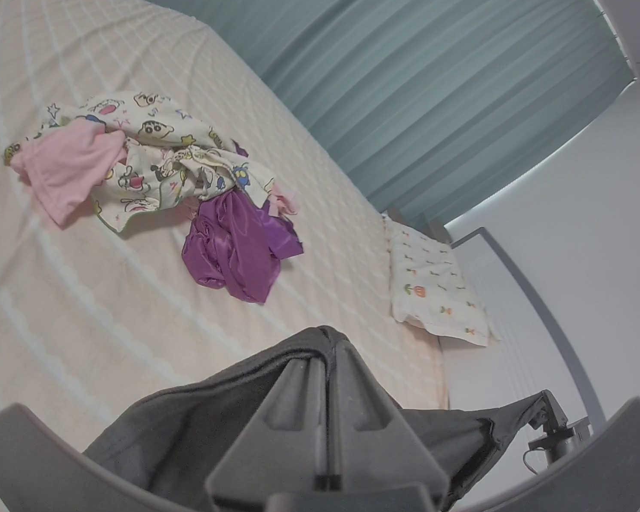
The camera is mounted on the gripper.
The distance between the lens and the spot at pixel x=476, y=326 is 0.677 metres.
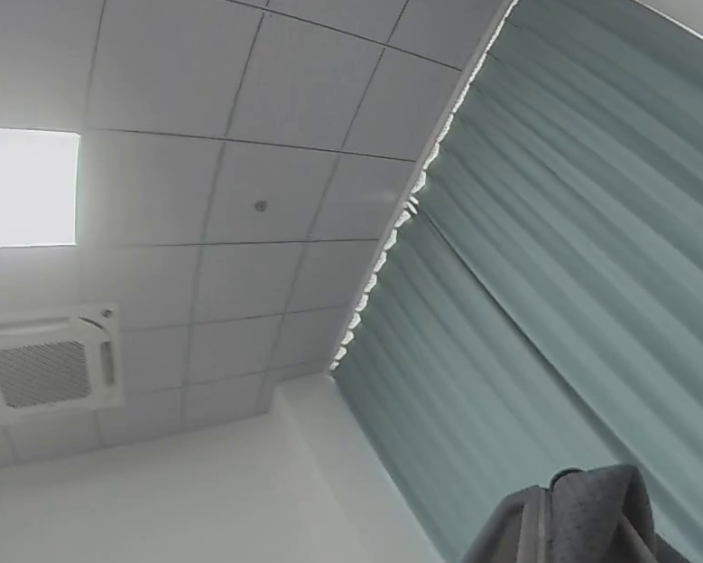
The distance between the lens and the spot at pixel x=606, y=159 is 1.746 metres.
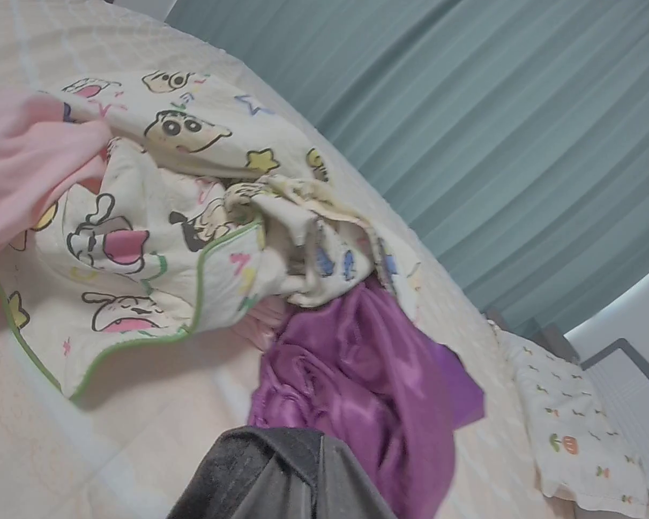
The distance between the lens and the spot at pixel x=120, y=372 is 0.106 metres.
